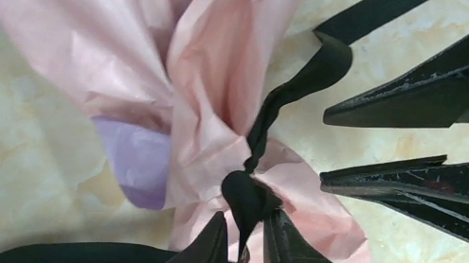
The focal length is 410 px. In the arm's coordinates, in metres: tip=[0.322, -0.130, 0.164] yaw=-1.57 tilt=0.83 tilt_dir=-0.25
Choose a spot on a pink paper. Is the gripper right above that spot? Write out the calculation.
Pink paper: pixel (141, 20)
Where the gripper would land: (217, 195)
Error right in the image ~ -0.036 m
Error up in the image ~ 0.082 m
Image right, in the arm's axes = (cos(yaw), sin(yaw)) = (cos(-1.57), sin(-1.57)) = (0.001, -1.000)
Image up, in the arm's axes = (-sin(yaw), cos(yaw)) = (1.000, 0.001)
Move = error right * image right + error up * image up = -0.036 * (0.001, -1.000) + 0.082 * (1.000, 0.001) = (0.082, 0.036) m
Target = tip + move = (0.322, -0.130) + (0.082, 0.036) = (0.404, -0.094) m
Distance to move = sqrt(0.082**2 + 0.036**2) = 0.090 m
Lined up (within 0.02 m)? 0.090 >= 0.02, so no
